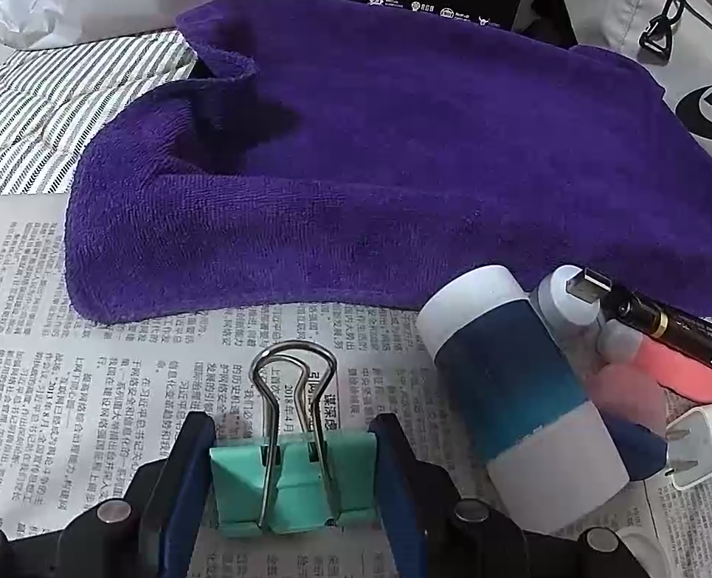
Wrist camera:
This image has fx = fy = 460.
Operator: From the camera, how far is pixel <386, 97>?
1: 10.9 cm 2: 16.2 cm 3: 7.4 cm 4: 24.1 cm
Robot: 4
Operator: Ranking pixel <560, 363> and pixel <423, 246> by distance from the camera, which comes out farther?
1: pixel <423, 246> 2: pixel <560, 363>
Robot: 1
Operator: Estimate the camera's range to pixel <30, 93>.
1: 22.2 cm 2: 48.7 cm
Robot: 1
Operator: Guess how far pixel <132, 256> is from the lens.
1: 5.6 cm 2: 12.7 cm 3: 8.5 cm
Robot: 2
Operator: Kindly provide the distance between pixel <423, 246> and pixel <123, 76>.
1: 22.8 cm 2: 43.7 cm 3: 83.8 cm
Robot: 1
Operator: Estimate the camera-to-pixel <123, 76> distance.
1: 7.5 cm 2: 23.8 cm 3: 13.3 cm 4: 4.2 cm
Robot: 2
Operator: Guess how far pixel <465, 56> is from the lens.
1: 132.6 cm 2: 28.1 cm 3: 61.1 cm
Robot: 2
